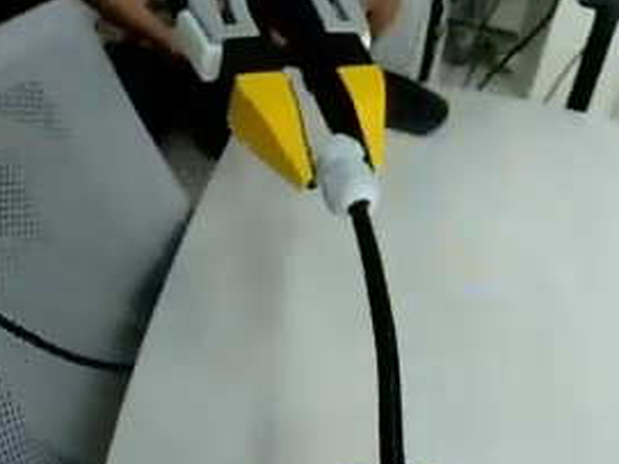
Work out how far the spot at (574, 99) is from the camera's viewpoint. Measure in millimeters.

Approximately 597 mm.

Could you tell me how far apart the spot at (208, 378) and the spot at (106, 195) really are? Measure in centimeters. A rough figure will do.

Roughly 12 cm in a straight line.

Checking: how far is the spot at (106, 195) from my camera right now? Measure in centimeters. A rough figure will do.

27 cm or so.

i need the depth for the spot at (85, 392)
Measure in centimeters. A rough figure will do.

About 22 cm from the camera.

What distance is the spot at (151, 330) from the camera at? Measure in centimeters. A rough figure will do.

It's about 26 cm away.

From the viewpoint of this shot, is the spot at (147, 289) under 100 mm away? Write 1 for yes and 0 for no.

0

